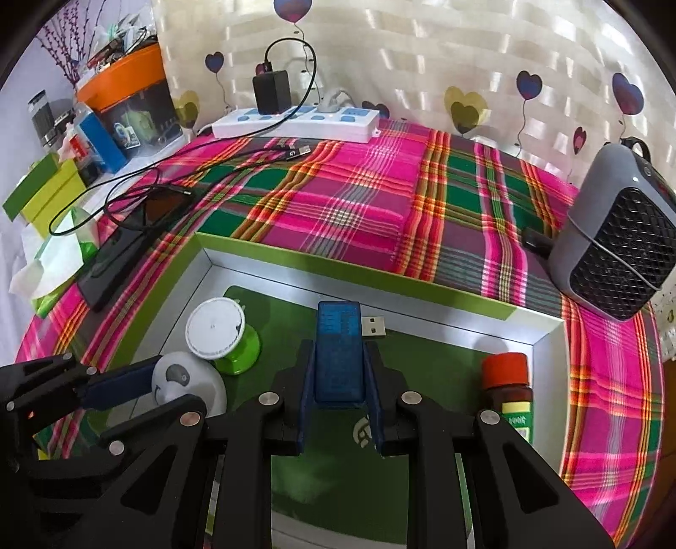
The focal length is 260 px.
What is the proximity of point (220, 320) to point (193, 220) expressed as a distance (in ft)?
0.478

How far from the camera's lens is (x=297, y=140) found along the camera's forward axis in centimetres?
29.6

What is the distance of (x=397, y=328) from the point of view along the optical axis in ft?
0.475

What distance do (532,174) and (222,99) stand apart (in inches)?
21.62

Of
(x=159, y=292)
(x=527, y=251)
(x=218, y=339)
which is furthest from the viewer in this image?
(x=527, y=251)

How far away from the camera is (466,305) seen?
0.404 ft

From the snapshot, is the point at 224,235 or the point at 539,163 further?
the point at 539,163

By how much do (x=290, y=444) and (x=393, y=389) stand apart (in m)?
0.041

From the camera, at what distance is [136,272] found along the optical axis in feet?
0.605

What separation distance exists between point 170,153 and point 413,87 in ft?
1.348

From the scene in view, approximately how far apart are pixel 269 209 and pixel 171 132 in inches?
14.81

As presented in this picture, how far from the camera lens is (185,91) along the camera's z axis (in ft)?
0.963

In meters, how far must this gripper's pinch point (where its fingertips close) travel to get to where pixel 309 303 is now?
0.041

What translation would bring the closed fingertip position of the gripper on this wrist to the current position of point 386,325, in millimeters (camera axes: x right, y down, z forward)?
(28, -12, 17)

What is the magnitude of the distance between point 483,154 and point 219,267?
34.8cm

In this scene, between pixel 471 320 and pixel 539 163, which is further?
pixel 539 163

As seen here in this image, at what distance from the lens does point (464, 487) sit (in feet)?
0.274

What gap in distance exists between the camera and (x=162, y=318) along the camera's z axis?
139 millimetres

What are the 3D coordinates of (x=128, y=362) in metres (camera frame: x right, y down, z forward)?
(-0.124, 0.047, 0.113)

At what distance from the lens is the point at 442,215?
8.11 inches

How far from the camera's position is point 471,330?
0.136m

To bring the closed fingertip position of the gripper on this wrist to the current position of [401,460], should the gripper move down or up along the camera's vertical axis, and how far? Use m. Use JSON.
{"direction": "down", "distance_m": 0.052}

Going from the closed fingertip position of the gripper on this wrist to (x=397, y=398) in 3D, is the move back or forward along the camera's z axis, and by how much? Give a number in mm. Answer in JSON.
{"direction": "back", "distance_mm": 50}

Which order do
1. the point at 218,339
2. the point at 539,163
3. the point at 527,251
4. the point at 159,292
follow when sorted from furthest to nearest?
1. the point at 539,163
2. the point at 527,251
3. the point at 159,292
4. the point at 218,339

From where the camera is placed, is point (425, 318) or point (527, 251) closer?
point (425, 318)

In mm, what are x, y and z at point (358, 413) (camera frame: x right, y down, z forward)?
(11, 66, 120)

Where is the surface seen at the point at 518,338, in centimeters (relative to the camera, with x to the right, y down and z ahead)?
(11.1, 3.4, 12.8)
